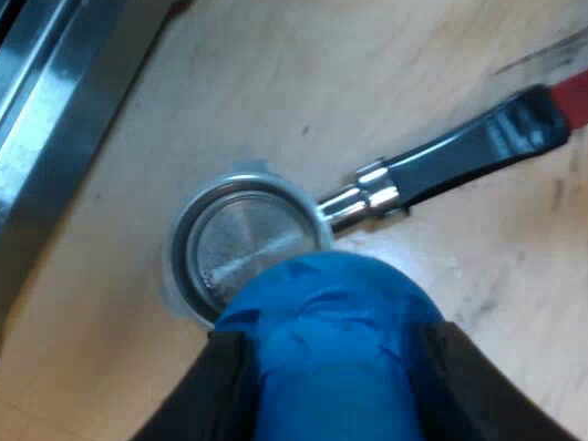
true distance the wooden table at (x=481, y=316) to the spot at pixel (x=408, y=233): 45 mm
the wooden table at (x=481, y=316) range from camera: 271 mm
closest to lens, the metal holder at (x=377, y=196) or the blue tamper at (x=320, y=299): the blue tamper
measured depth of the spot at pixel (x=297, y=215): 241 mm
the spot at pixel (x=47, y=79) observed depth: 222 mm
